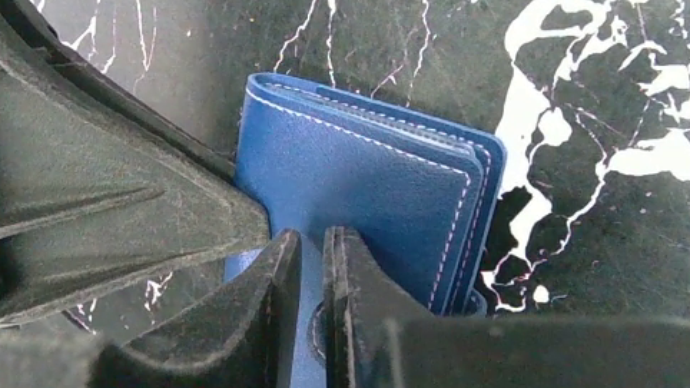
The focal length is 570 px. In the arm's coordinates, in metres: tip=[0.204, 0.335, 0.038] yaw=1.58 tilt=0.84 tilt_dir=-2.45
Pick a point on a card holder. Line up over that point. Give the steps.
Card holder: at (371, 185)
Spot straight below the gripper: (325, 231)
Offset right in the picture ~ 0.013 m
Offset up in the picture ~ 0.015 m
Picture right, in the arm's axes = (cos(yaw), sin(yaw)) = (cos(1.58), sin(1.58)) = (-0.009, 1.000)
Picture up, in the arm's axes = (-sin(yaw), cos(yaw)) = (-1.000, -0.009)
Move = offset right * picture right + offset up * picture up = 0.013 * (-0.009, 1.000) + 0.015 * (-1.000, -0.009) = (-0.015, 0.013) m
Target = tip + move = (0.204, 0.335) + (-0.015, 0.013) = (0.189, 0.348) m
Distance to move = sqrt((-0.015)**2 + 0.013**2) = 0.01985 m
Lined up to begin with (within 0.02 m)? 0.01985 < 0.02, so yes
